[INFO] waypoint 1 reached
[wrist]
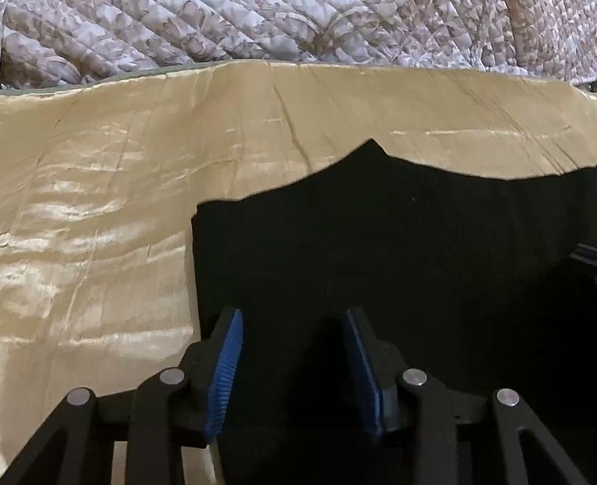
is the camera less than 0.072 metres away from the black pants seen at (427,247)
no
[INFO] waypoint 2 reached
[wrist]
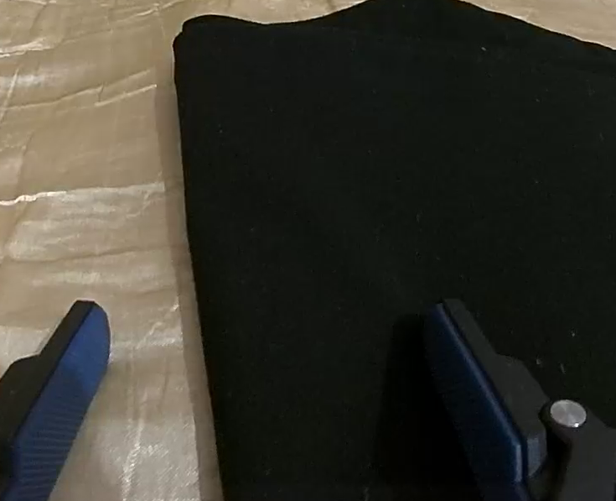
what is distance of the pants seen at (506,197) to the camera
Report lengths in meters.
0.144 metres
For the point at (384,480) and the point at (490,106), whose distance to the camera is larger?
the point at (490,106)
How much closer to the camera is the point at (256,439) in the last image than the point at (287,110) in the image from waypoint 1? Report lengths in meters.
0.168 metres
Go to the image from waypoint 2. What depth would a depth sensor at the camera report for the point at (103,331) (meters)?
0.109 metres
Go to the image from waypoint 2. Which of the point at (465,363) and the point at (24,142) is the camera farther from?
the point at (24,142)
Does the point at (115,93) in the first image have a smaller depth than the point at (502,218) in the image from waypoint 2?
no
